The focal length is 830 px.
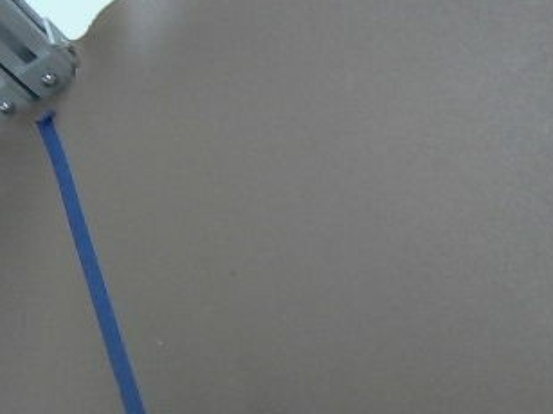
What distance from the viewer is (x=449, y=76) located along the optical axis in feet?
1.424

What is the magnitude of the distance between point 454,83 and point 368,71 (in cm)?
5.1

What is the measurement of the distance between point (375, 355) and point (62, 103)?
0.281 metres

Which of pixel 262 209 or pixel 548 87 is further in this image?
pixel 262 209

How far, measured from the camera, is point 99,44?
0.557 meters

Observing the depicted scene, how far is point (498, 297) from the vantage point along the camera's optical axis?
365 millimetres

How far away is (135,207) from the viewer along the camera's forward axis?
1.571 ft

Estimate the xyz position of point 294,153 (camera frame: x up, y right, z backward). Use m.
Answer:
(0.028, 0.010, -0.451)

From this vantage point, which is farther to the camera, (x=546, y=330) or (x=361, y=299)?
(x=361, y=299)

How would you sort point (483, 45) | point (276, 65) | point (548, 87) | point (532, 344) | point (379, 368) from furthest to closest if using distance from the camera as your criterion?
point (276, 65) → point (483, 45) → point (548, 87) → point (379, 368) → point (532, 344)

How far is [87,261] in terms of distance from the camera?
1.557 feet

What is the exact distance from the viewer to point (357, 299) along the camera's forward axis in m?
0.394

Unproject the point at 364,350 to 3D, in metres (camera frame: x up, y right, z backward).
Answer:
(-0.066, 0.041, -0.380)

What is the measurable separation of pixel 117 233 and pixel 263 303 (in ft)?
0.356

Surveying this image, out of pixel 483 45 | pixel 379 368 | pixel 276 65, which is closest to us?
pixel 379 368

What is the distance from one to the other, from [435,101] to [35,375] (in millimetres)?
258

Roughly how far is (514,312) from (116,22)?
333mm

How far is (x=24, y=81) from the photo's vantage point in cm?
52.5

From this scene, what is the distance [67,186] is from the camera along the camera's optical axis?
509 mm

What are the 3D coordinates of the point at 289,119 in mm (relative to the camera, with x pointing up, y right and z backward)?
(48, 7, -464)

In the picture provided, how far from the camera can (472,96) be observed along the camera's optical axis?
42.2 centimetres

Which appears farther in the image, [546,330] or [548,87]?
[548,87]

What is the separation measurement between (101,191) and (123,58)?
0.318 ft
